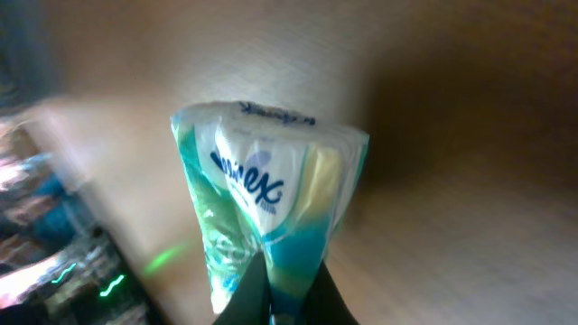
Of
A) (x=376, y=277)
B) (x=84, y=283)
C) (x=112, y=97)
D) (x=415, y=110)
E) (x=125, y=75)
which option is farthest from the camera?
(x=84, y=283)

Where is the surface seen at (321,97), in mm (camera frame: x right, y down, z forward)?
(13, -24, 109)

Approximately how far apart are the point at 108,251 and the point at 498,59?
0.49 meters

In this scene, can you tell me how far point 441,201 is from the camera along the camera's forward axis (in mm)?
91

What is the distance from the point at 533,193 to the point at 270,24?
0.10 m

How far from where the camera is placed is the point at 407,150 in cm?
9.3

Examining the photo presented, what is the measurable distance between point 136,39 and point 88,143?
0.26 metres

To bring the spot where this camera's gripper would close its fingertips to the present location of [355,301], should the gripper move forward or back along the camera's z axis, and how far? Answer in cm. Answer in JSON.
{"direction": "forward", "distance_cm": 3.7}

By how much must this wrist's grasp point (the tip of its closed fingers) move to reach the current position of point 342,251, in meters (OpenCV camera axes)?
(0.025, 0.004, 0.033)

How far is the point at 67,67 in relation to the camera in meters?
0.34

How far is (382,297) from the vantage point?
0.394 feet

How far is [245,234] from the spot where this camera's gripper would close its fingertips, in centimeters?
1.7

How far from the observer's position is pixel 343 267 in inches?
5.14

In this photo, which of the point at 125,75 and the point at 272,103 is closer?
the point at 272,103

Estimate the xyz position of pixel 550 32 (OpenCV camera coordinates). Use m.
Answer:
(0.057, -0.028, 0.062)

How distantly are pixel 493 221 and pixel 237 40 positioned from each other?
0.12 meters

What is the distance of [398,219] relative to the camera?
0.10 metres

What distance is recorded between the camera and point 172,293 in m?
0.35

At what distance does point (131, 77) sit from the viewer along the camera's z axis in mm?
224

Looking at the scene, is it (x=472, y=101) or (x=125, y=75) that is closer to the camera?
(x=472, y=101)

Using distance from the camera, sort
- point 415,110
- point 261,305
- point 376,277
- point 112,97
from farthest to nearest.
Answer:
point 112,97
point 376,277
point 415,110
point 261,305

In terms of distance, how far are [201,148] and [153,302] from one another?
16.48 inches

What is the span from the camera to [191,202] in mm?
222

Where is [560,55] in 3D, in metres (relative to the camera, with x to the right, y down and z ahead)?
(0.059, -0.023, 0.062)

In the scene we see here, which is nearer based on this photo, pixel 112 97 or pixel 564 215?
pixel 564 215

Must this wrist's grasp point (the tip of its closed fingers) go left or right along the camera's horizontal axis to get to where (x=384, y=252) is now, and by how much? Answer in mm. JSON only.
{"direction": "right", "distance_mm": 38}
